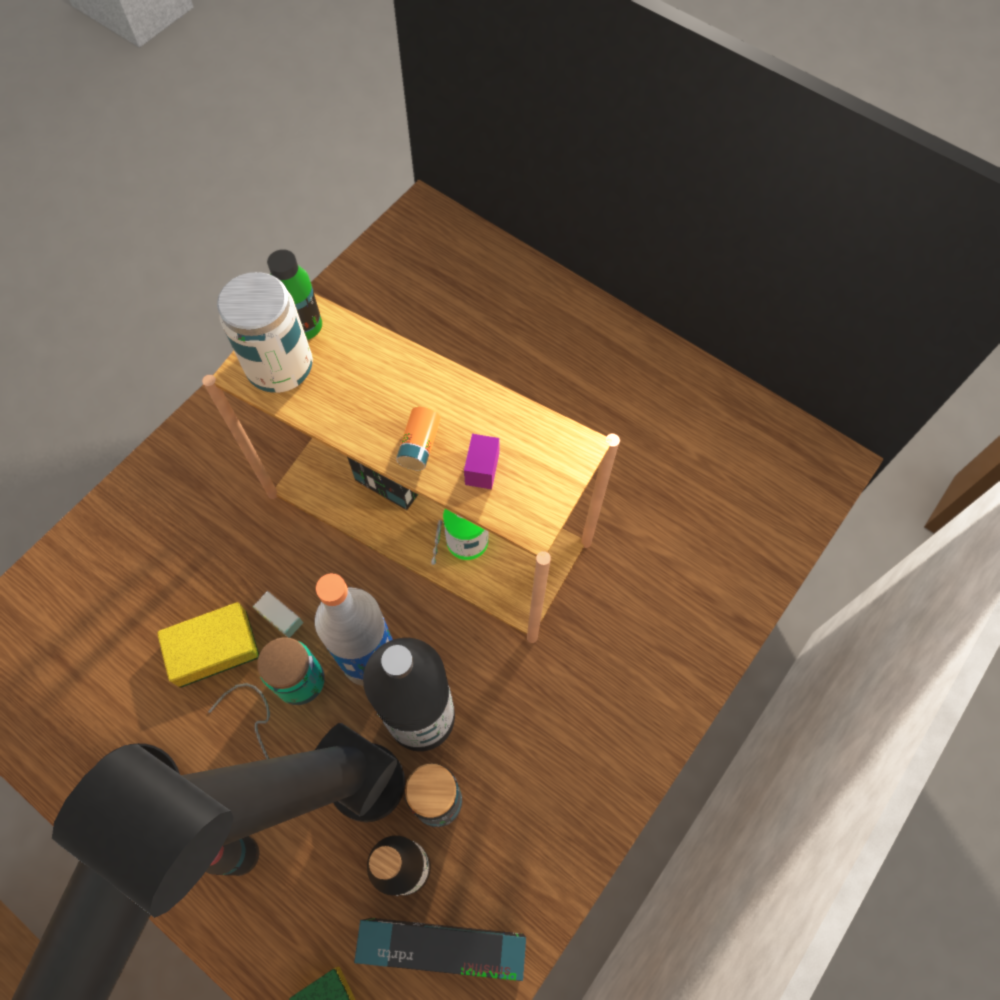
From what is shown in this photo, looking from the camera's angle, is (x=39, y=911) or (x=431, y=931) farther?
(x=39, y=911)

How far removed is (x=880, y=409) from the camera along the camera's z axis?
4.015ft

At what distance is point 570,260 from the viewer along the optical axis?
1.419 metres

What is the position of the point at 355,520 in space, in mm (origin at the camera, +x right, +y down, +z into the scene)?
(-207, 29, 1246)

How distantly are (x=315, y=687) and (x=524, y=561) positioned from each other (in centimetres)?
32.9

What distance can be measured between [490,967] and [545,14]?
43.84 inches

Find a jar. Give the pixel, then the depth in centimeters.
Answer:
(265, 331), 87.8 centimeters

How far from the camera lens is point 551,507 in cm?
92.4

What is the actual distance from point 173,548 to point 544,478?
600 mm

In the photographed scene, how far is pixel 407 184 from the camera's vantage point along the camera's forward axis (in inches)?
96.47

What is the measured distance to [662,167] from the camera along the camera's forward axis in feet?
3.736

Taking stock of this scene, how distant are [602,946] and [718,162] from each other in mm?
1409

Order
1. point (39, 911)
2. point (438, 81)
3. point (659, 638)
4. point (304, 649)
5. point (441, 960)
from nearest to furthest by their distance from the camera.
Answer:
point (441, 960), point (304, 649), point (659, 638), point (438, 81), point (39, 911)

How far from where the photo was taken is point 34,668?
116.5cm

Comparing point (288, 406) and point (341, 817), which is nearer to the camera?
point (288, 406)

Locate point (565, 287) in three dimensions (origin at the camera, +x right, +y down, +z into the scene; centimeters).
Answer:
(10.7, -34.8, 142.6)

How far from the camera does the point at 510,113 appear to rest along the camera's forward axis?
48.99 inches

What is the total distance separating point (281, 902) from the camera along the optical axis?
3.446ft
